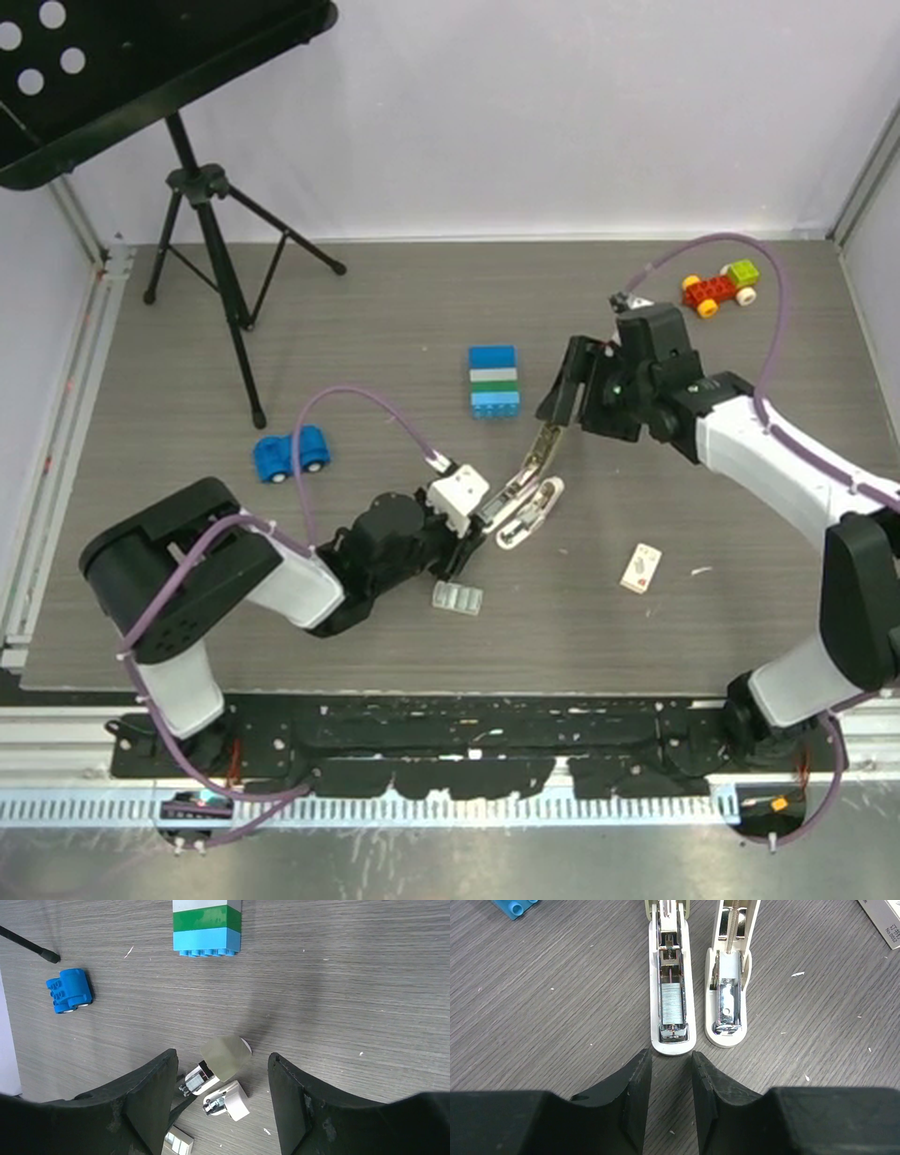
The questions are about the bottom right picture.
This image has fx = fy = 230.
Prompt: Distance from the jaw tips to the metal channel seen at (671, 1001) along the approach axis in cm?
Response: 2.0 cm

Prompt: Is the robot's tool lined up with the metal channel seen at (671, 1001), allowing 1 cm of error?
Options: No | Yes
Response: No

